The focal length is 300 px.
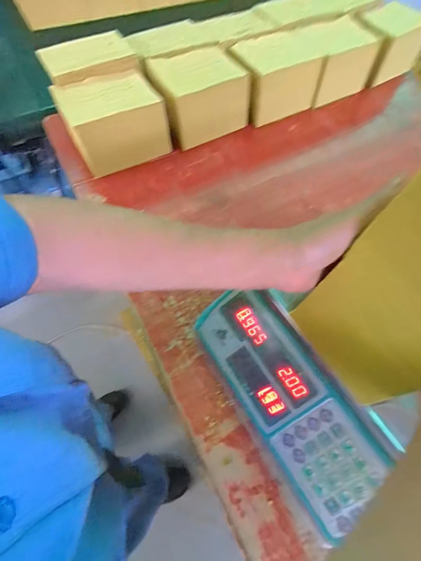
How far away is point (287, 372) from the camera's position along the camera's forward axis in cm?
36.0

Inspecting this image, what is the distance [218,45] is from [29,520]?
2.548ft

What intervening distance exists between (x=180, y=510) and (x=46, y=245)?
114.0 centimetres

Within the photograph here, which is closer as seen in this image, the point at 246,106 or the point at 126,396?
the point at 246,106

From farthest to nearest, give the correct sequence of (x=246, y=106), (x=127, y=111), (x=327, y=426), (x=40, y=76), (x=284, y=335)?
1. (x=40, y=76)
2. (x=246, y=106)
3. (x=127, y=111)
4. (x=284, y=335)
5. (x=327, y=426)

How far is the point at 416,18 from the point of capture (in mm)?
748

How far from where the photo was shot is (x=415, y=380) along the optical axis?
248 millimetres

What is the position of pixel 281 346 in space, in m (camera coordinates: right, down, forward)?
(0.087, 0.081, 0.370)

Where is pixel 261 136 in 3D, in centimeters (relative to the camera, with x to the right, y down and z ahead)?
(11.2, -31.5, 66.5)

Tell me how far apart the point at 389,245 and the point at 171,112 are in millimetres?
497

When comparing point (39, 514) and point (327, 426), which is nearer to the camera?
point (39, 514)

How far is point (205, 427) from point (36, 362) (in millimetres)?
237

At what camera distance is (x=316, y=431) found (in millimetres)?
334

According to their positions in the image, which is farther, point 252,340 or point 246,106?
point 246,106

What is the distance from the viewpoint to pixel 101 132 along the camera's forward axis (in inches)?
21.08

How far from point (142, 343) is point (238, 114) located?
70.2cm

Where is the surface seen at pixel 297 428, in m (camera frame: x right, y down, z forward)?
(0.098, 0.167, 0.341)

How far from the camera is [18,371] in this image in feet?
0.68

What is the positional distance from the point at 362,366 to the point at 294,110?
626mm

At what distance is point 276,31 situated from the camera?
658mm

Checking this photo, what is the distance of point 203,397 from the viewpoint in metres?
0.40

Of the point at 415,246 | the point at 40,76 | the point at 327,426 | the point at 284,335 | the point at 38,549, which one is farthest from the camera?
the point at 40,76

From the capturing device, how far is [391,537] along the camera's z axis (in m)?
0.19
